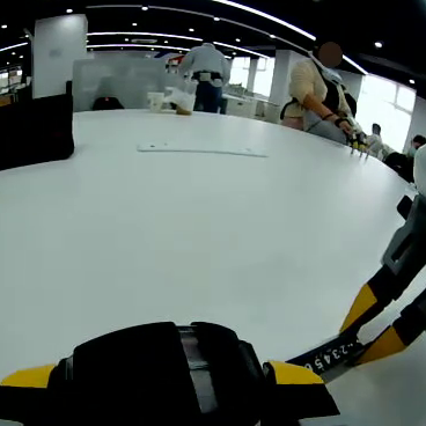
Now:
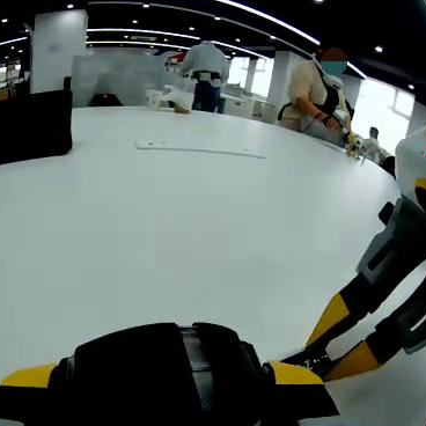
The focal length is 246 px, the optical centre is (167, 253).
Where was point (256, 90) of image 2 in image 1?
[258, 90]
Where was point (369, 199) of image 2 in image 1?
[374, 197]
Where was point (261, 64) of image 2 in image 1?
[261, 63]
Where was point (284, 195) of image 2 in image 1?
[287, 193]
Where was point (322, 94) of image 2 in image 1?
[322, 91]
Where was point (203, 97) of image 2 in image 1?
[204, 98]
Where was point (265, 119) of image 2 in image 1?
[268, 119]
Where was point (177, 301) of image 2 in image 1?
[179, 302]
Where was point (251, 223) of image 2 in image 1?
[254, 223]
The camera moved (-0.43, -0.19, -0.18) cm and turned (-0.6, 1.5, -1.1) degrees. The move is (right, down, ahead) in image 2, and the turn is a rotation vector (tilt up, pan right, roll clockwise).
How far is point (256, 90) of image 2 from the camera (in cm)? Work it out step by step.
Match in image 1: (258, 90)
Lens distortion: too large to triangulate
Depth ≈ 483.3 cm
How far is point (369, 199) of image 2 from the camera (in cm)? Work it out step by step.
Match in image 1: (374, 197)
Lens distortion: too large to triangulate
Depth ≈ 49.5 cm
